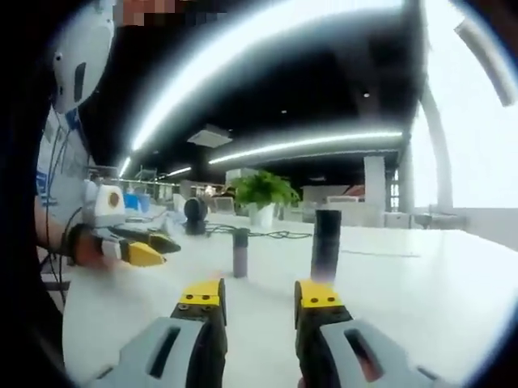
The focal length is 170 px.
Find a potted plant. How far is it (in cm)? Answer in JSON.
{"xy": [260, 190], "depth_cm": 89.6}
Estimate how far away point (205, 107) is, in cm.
268.5
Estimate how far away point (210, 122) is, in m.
3.256
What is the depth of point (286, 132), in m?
3.661
